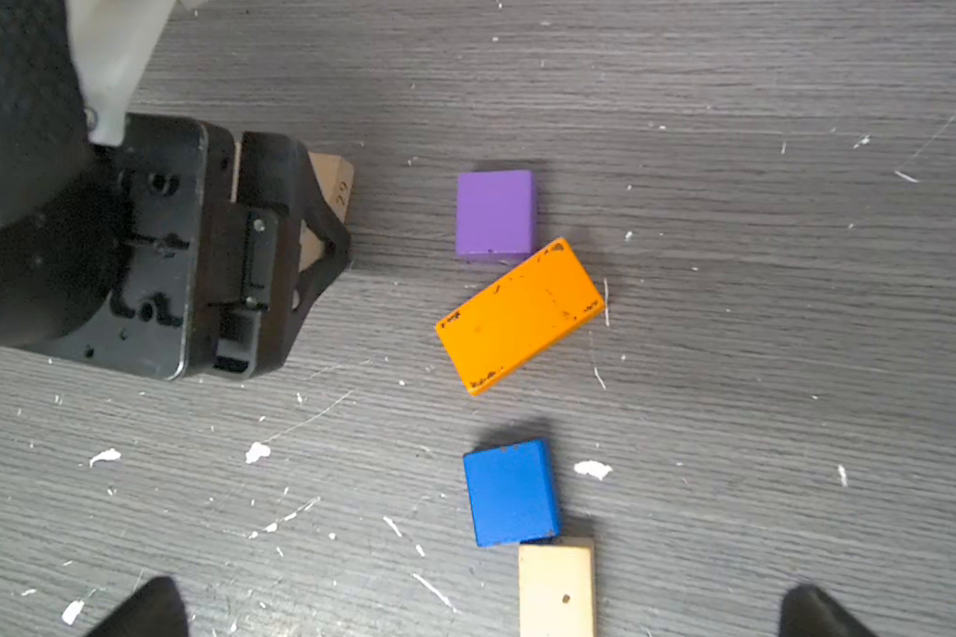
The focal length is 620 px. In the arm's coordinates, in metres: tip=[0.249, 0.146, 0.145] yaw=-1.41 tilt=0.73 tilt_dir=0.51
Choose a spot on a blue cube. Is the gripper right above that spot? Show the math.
Blue cube: pixel (512, 492)
Where the gripper would land: (587, 491)
Error right in the picture ≈ -0.024 m
Error up in the picture ≈ 0.001 m
Picture right, in the arm's axes = (cos(yaw), sin(yaw)) = (cos(-1.41), sin(-1.41)) = (0.160, -0.987)
Picture up, in the arm's axes = (-sin(yaw), cos(yaw)) = (0.987, 0.160)
Move = error right · picture right + error up · picture up = -0.024 · (0.160, -0.987) + 0.001 · (0.987, 0.160) = (-0.003, 0.024) m
Goal = tip + move = (0.249, 0.146) + (-0.003, 0.024) = (0.246, 0.170) m
Distance to move = √((-0.003)² + 0.024²) = 0.024 m
Lined up (within 0.02 m)? 0.024 ≥ 0.02, so no
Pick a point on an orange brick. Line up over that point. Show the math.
Orange brick: pixel (542, 299)
Where the gripper would land: (587, 491)
Error right in the picture ≈ -0.012 m
Error up in the picture ≈ 0.064 m
Picture right, in the arm's axes = (cos(yaw), sin(yaw)) = (cos(-1.41), sin(-1.41)) = (0.160, -0.987)
Picture up, in the arm's axes = (-sin(yaw), cos(yaw)) = (0.987, 0.160)
Move = error right · picture right + error up · picture up = -0.012 · (0.160, -0.987) + 0.064 · (0.987, 0.160) = (0.061, 0.022) m
Goal = tip + move = (0.249, 0.146) + (0.061, 0.022) = (0.310, 0.168) m
Distance to move = √(0.061² + 0.022²) = 0.065 m
Lined up before moving (within 0.02 m)? 0.065 ≥ 0.02, so no
